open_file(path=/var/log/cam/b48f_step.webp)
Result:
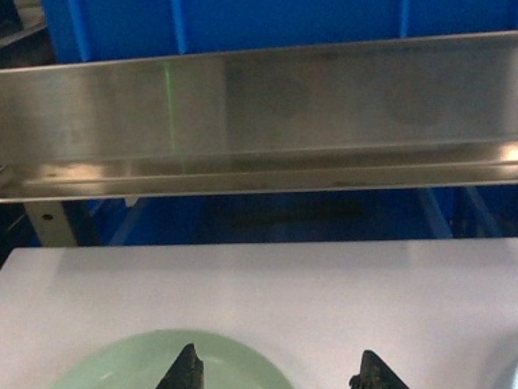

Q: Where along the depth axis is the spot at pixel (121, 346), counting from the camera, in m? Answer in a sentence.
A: The camera is separated from the spot at pixel (121, 346) by 0.36 m.
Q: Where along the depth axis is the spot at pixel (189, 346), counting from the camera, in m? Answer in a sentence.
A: The distance between the lens and the spot at pixel (189, 346) is 0.10 m.
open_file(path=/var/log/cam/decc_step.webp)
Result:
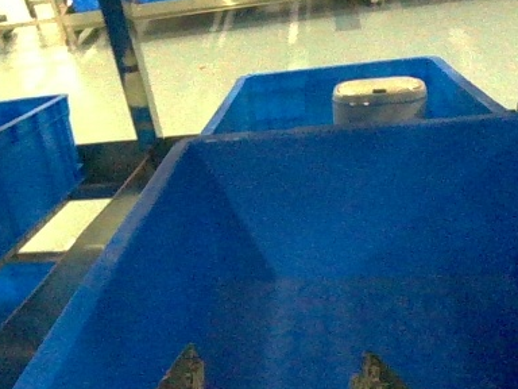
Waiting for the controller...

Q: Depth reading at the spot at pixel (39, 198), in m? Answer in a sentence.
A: The spot at pixel (39, 198) lies at roughly 0.87 m from the camera.
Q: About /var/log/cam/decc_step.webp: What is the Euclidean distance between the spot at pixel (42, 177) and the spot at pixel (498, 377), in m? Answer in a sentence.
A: distance from the spot at pixel (42, 177) to the spot at pixel (498, 377) is roughly 0.73 m
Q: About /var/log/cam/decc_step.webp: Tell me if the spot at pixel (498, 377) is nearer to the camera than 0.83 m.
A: Yes.
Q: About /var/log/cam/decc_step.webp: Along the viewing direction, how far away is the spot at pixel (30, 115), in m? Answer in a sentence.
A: From where the picture was taken, the spot at pixel (30, 115) is about 0.86 m away.
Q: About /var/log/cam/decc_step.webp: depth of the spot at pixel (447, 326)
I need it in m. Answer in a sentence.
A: The depth of the spot at pixel (447, 326) is 0.51 m.
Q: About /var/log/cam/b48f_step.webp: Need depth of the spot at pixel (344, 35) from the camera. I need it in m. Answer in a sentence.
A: The spot at pixel (344, 35) is at a depth of 0.33 m.
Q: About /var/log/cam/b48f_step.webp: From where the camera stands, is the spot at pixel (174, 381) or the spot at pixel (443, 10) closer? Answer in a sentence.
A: Comparing how far the spot at pixel (174, 381) and the spot at pixel (443, 10) are from the camera, the nearer is the spot at pixel (174, 381).
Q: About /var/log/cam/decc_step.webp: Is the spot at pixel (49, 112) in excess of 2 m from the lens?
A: No.
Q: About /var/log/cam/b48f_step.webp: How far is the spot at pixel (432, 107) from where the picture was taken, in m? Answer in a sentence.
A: The range from the camera to the spot at pixel (432, 107) is 0.34 m.
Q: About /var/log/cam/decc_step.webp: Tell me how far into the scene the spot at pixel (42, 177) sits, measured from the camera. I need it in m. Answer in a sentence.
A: The spot at pixel (42, 177) has a depth from the camera of 0.88 m.
